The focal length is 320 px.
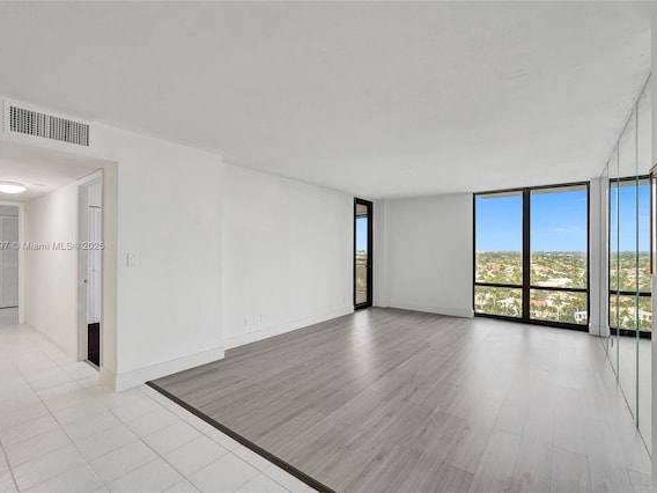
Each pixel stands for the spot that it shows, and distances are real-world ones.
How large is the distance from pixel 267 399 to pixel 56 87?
3.04 meters

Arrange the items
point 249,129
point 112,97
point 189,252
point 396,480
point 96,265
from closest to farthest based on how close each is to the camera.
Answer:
point 396,480 < point 112,97 < point 249,129 < point 189,252 < point 96,265

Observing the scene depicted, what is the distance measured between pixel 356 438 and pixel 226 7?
111 inches

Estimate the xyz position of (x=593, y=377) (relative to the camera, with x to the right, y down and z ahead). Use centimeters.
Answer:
(291, 144, 356)

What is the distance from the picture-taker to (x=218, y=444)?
2350 mm

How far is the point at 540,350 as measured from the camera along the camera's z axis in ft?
14.9

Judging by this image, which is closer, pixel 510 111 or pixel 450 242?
pixel 510 111

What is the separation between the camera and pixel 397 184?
5928mm

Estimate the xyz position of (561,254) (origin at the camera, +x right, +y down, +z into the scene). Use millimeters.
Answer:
(4200, 134, 5849)

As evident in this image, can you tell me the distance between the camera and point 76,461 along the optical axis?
217 centimetres

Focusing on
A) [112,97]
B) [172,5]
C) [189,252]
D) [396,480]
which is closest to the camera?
[172,5]

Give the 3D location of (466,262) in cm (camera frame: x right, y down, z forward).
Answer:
(287, 32, 673)

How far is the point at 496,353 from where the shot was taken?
439 centimetres

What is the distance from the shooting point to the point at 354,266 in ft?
24.0

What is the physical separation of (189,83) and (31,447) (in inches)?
113

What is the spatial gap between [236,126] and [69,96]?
4.23 ft

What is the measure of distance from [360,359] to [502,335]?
8.98ft

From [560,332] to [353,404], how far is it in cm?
449

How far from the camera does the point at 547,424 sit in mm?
2622

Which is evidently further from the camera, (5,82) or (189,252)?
(189,252)

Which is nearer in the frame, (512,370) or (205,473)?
(205,473)

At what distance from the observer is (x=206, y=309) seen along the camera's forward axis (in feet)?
13.0

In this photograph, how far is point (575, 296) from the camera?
5722mm
